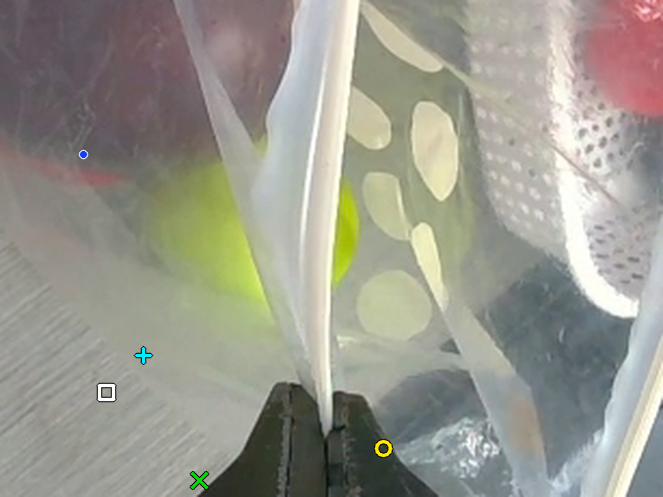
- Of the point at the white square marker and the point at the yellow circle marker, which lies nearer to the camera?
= point at the yellow circle marker
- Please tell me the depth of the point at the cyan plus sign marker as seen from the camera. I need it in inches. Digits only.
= 14.4
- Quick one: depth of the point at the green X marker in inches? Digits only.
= 15.7
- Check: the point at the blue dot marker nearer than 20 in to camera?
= yes
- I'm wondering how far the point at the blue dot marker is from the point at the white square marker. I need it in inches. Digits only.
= 4.1
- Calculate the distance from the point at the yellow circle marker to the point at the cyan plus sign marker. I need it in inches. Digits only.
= 10.8
